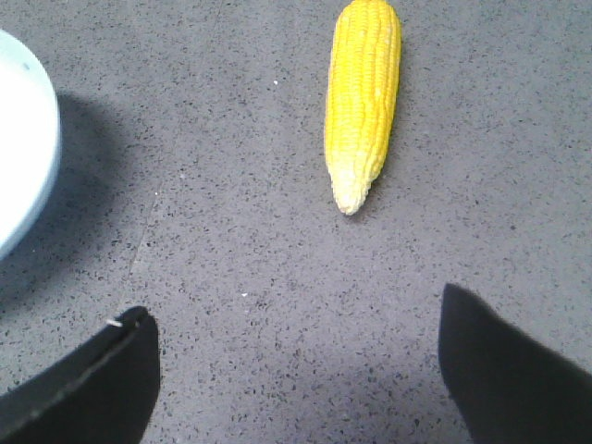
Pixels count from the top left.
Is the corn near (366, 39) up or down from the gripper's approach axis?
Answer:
up
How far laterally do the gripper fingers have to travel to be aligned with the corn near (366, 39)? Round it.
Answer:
2 inches to the right
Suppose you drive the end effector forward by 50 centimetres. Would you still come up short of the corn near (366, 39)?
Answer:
no
